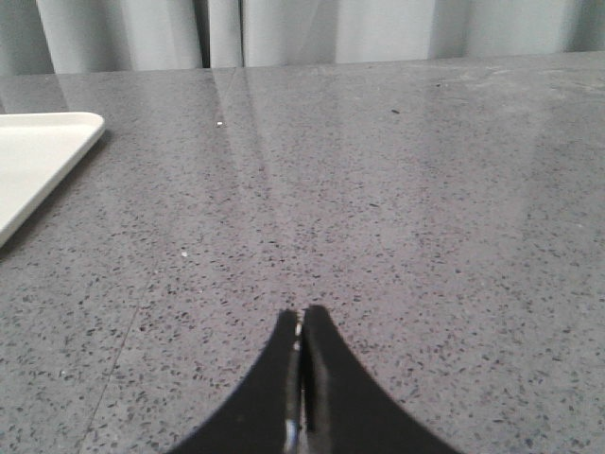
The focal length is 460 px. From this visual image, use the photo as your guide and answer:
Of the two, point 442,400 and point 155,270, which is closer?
point 442,400

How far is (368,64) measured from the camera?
0.582 meters

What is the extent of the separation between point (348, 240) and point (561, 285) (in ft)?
0.342

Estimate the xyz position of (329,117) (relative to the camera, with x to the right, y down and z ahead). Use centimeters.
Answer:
(2.7, -9.1, 42.9)

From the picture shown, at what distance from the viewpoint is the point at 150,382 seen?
180 millimetres

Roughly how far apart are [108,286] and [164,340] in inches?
2.05

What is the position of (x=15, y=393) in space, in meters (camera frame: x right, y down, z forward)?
(-0.108, 0.067, 0.178)

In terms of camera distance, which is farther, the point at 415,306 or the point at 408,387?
the point at 415,306

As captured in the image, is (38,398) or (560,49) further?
(560,49)

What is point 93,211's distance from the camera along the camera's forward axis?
294 millimetres

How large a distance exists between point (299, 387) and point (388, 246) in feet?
0.581

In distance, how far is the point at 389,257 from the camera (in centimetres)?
24.3

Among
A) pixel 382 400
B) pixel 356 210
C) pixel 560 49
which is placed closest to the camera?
pixel 382 400

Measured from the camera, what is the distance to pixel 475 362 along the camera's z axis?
183 millimetres

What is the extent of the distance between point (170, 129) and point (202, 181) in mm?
114

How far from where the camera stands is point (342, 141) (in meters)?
0.379

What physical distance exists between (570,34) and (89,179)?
1.948 feet

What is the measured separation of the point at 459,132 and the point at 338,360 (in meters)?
0.337

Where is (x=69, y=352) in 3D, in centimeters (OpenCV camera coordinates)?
(-9.5, 5.6, 19.5)

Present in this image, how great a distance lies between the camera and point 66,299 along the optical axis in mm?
223

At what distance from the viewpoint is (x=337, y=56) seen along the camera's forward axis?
0.632 m

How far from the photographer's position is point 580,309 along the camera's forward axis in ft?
0.677

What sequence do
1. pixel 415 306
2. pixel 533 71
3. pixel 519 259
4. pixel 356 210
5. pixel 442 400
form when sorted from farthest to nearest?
pixel 533 71, pixel 356 210, pixel 519 259, pixel 415 306, pixel 442 400
